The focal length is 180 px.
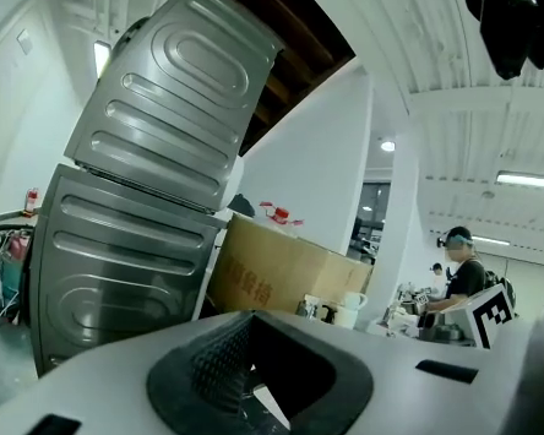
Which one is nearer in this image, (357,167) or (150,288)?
(150,288)

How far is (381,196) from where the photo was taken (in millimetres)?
5942

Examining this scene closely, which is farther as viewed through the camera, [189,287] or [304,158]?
[304,158]

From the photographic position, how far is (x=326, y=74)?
1442mm

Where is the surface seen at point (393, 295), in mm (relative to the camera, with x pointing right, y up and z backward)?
(1197, -745, -1572)

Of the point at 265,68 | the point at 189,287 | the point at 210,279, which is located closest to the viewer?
the point at 189,287

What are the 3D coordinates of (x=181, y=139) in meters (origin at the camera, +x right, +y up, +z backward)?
(-0.260, 0.235, -0.482)

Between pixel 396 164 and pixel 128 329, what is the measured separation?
2.565m

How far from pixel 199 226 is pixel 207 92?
439mm

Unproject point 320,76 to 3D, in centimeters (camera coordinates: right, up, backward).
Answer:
(47.3, 129.6, -147.1)

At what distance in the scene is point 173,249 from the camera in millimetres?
504

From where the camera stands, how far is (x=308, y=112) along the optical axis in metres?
1.736

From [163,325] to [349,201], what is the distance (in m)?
1.233

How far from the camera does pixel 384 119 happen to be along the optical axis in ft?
5.820

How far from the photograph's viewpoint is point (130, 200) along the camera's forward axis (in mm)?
408

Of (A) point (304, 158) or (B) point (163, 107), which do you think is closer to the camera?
(B) point (163, 107)

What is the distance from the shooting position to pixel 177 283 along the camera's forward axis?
0.522 meters

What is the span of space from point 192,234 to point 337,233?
96.2 cm

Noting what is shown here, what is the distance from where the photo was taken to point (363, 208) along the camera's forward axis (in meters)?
6.164

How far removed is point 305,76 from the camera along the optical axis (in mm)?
1448

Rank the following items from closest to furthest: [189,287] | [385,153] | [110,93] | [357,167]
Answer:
[110,93] < [189,287] < [357,167] < [385,153]

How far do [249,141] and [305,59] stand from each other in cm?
100.9

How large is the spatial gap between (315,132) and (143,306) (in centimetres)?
173.9
